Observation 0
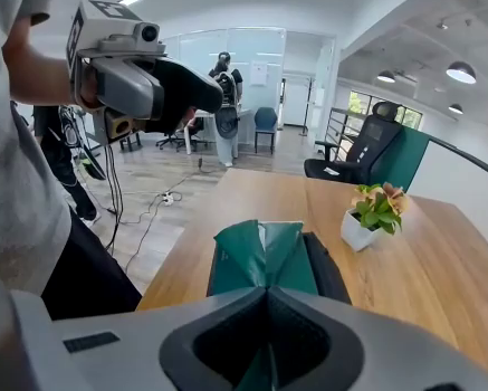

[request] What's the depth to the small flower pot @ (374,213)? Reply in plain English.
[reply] The depth of the small flower pot @ (374,213) is 23.0 cm.
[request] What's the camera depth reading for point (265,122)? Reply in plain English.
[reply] From the viewpoint of this photo, point (265,122) is 313.0 cm away.
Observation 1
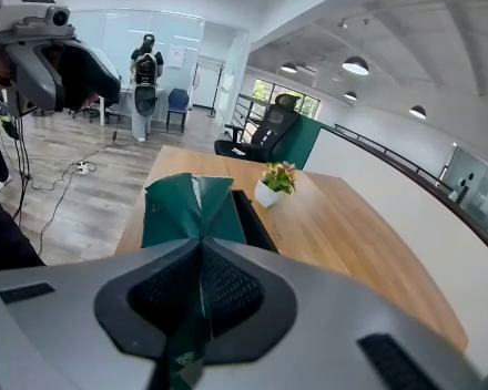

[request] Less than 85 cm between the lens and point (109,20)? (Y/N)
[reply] N.
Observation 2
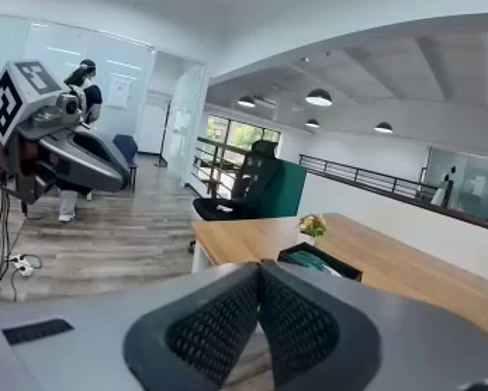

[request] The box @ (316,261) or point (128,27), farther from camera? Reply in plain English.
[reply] Depth comparison of the box @ (316,261) and point (128,27): the farther is point (128,27).
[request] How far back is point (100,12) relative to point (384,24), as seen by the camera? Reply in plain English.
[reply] The extra depth of point (100,12) over point (384,24) is 125.9 cm.
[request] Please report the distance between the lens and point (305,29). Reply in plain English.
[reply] The camera is separated from point (305,29) by 165.2 cm.
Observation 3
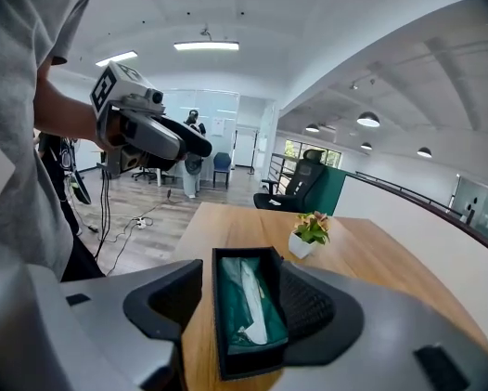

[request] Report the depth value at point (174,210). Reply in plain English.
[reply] From where the picture was taken, point (174,210) is about 204.1 cm away.
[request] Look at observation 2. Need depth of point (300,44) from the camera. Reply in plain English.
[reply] From the lens, point (300,44) is about 173.2 cm away.
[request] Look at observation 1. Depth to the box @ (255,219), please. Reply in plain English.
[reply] The scene depth at the box @ (255,219) is 32.7 cm.
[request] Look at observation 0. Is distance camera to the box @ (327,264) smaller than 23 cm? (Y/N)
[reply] Y.
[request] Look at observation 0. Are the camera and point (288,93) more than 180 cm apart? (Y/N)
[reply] Y.
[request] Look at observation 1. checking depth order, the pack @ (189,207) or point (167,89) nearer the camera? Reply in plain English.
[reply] Checking the pack @ (189,207) against point (167,89), the one with less depth is the pack @ (189,207).
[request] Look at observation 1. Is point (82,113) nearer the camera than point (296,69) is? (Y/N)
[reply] Y.
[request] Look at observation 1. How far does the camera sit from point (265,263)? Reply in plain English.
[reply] Measured from the camera, point (265,263) is 8.8 cm away.
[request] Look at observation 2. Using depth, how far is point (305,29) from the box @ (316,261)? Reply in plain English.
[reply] Taking depth into account, point (305,29) and the box @ (316,261) are 217.6 cm apart.
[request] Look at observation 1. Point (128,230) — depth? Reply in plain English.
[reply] The distance between the lens and point (128,230) is 29.2 cm.
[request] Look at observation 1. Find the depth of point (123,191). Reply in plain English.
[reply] In camera coordinates, point (123,191) has a depth of 132.0 cm.
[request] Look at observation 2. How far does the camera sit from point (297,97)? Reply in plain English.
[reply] The camera's distance to point (297,97) comes out to 575.8 cm.
